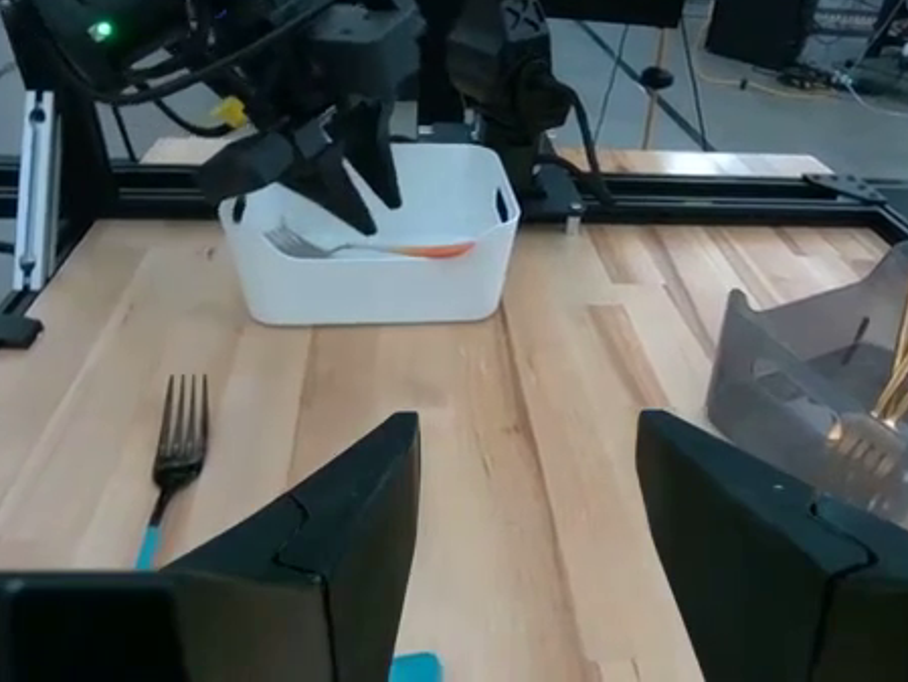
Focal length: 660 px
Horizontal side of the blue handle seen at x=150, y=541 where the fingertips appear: right
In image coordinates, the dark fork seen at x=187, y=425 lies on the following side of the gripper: left.
